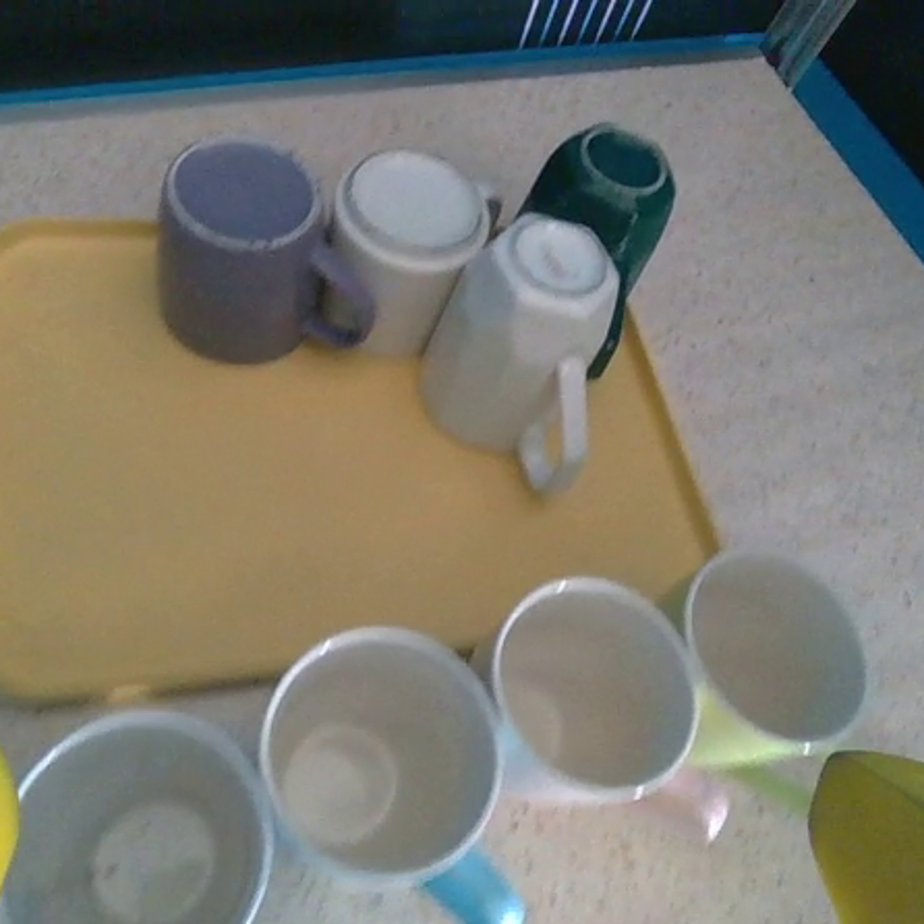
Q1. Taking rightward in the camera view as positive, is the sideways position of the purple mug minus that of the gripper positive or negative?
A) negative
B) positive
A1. A

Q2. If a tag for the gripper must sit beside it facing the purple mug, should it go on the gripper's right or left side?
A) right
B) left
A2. B

